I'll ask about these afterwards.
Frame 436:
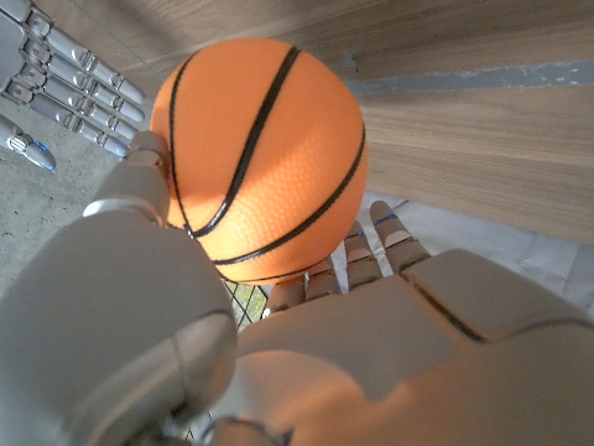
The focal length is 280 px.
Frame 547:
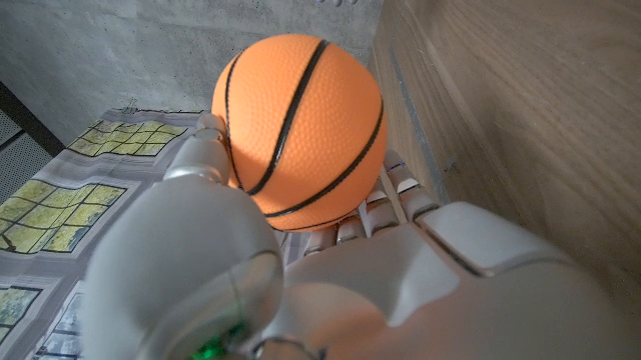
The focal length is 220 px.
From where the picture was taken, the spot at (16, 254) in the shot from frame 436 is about 0.592 meters away.
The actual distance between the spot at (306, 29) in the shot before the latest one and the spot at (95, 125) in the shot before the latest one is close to 0.243 meters.
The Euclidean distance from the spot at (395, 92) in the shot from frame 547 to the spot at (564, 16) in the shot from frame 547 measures 0.339 meters.
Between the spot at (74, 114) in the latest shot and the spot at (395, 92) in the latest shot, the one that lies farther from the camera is the spot at (74, 114) in the latest shot.
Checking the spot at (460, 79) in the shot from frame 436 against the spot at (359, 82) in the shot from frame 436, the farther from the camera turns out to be the spot at (359, 82) in the shot from frame 436.
